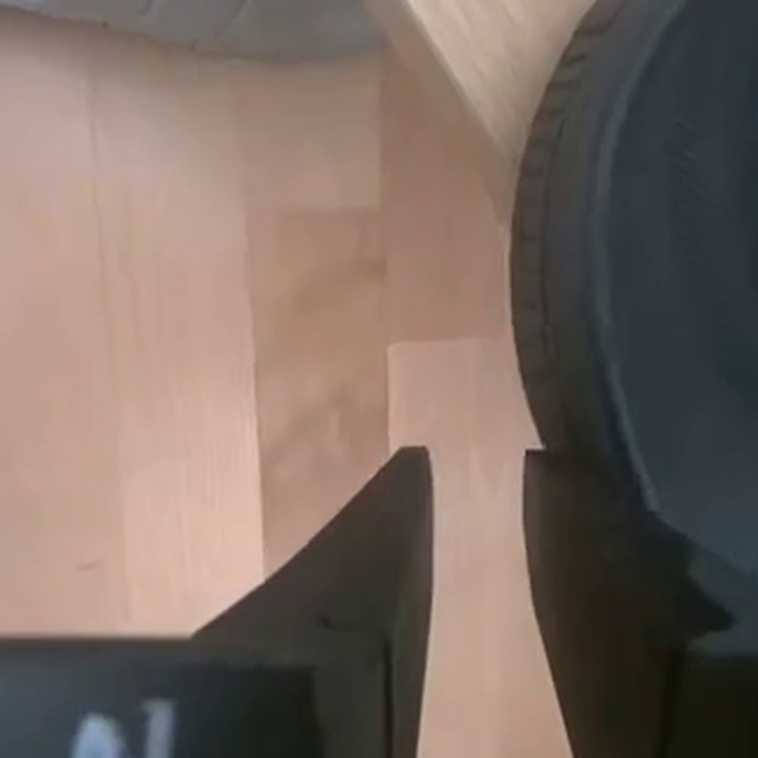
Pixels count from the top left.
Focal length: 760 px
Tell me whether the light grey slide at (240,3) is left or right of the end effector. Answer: That's left.
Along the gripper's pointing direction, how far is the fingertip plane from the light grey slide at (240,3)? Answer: About 0.134 m.
